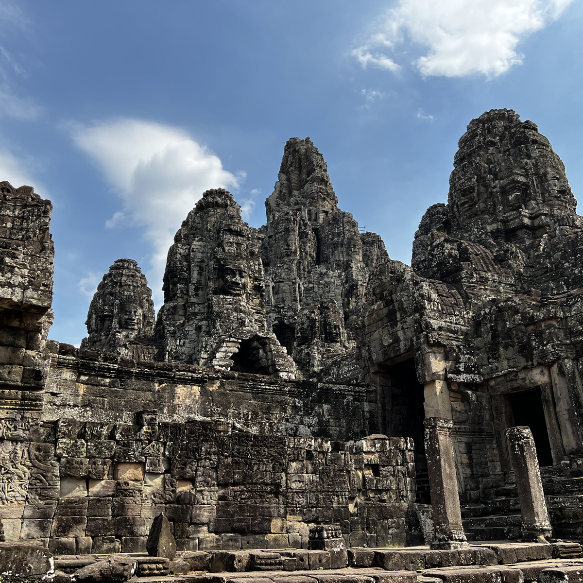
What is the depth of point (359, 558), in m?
6.934
